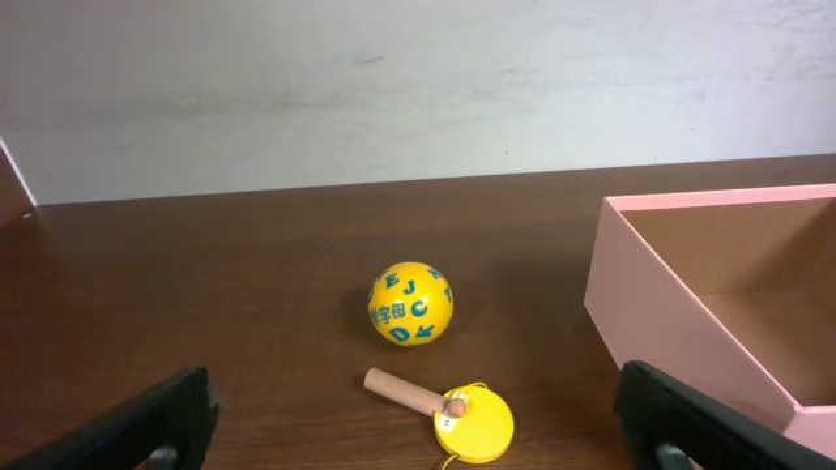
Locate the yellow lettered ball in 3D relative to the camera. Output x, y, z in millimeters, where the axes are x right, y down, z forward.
[-7, 45, 321]
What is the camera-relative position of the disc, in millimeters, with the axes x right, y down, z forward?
[33, 121, 255]
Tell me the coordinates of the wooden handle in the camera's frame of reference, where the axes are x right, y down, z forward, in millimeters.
[-24, 101, 287]
